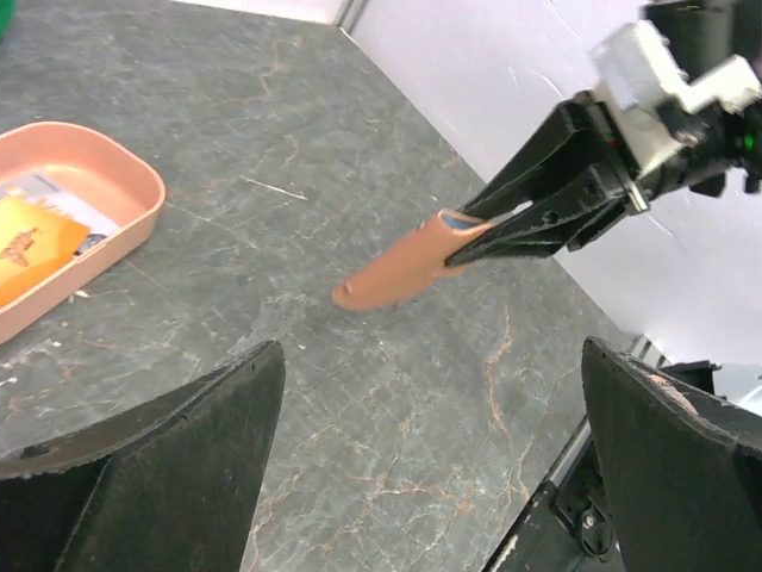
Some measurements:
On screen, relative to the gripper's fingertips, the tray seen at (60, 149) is higher.
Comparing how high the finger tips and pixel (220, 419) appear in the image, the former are higher.
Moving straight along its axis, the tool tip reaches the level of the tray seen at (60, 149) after 242 mm.
